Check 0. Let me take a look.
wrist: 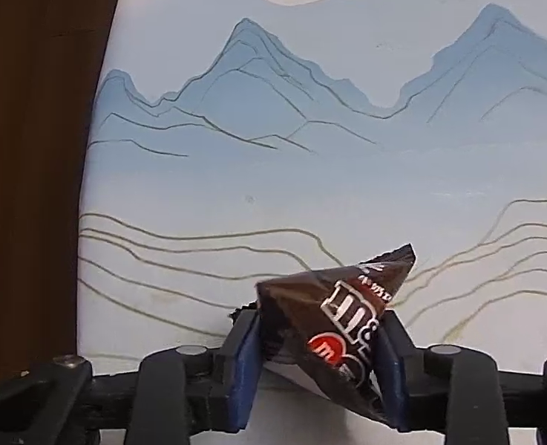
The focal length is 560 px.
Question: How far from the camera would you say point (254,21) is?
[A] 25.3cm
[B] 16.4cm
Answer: A

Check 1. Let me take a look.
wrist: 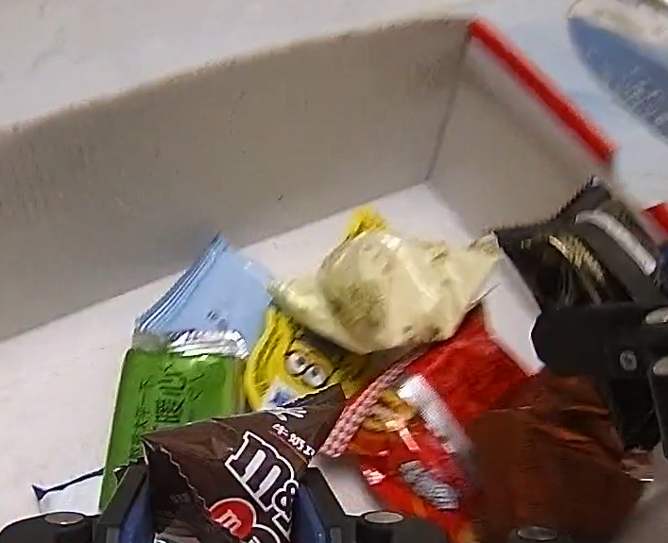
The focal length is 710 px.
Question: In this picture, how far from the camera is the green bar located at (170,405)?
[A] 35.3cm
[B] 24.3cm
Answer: B

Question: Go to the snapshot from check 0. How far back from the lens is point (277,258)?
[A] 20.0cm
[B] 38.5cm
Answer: A

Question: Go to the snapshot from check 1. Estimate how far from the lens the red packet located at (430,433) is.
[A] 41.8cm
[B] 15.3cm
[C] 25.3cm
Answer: C

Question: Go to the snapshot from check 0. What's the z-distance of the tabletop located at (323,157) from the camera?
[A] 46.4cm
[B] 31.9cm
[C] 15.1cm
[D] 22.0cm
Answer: D

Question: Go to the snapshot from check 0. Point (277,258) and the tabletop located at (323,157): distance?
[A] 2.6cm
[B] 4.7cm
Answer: B

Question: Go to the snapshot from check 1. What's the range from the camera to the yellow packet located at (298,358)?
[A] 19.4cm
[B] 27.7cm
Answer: B

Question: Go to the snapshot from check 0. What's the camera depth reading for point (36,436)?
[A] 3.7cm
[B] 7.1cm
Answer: B

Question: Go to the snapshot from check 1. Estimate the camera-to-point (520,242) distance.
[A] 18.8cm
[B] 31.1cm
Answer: A

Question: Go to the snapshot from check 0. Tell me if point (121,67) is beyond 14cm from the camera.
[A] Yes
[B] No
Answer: A

